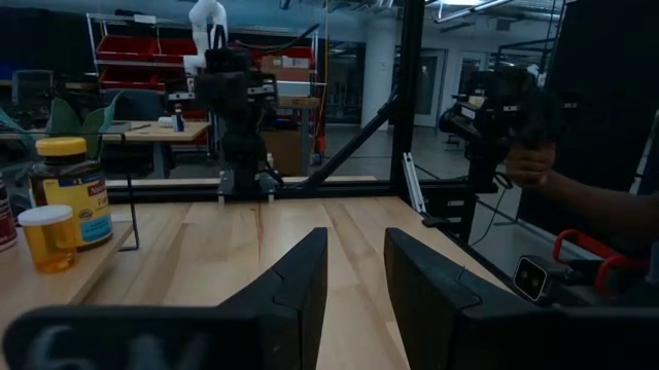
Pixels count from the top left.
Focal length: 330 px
closer to viewer pixel (x=135, y=113) vs pixel (x=488, y=29)	pixel (x=135, y=113)
depth reading for pixel (x=383, y=181)	84.7 cm
pixel (x=357, y=184) range from camera	83.9 cm
